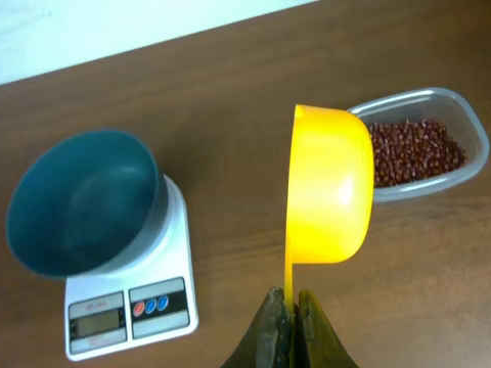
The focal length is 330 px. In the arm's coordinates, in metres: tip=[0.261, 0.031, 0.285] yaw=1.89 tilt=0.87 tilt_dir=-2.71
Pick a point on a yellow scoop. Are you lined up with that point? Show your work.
Yellow scoop: pixel (330, 169)
Spot straight below the gripper: (330, 329)
Error right in the picture: about 0.013 m
Error up in the picture: about 0.038 m
Picture right, in the arm's axes = (cos(yaw), sin(yaw)) = (cos(1.89), sin(1.89)) = (-0.314, 0.949)
Picture up, in the arm's axes = (-sin(yaw), cos(yaw)) = (-0.949, -0.314)
Move = error right * picture right + error up * picture up = 0.013 * (-0.314, 0.949) + 0.038 * (-0.949, -0.314) = (-0.040, 0.000) m
Goal = tip + move = (0.261, 0.031) + (-0.040, 0.000) = (0.221, 0.031) m
Length of the move = sqrt((-0.040)^2 + 0.000^2) = 0.040 m
Lined up (within 0.02 m)? 0.040 >= 0.02, so no
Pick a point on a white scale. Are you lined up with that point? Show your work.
White scale: pixel (130, 310)
Spot straight below the gripper: (330, 329)
Error right in the picture: about -0.226 m
Error up in the picture: about 0.019 m
Picture right, in the arm's axes = (cos(yaw), sin(yaw)) = (cos(1.89), sin(1.89)) = (-0.314, 0.949)
Picture up, in the arm's axes = (-sin(yaw), cos(yaw)) = (-0.949, -0.314)
Move = error right * picture right + error up * picture up = -0.226 * (-0.314, 0.949) + 0.019 * (-0.949, -0.314) = (0.053, -0.220) m
Goal = tip + move = (0.261, 0.031) + (0.053, -0.220) = (0.314, -0.189) m
Length of the move = sqrt(0.053^2 + (-0.220)^2) = 0.226 m
Lined up (within 0.02 m)? 0.226 >= 0.02, so no
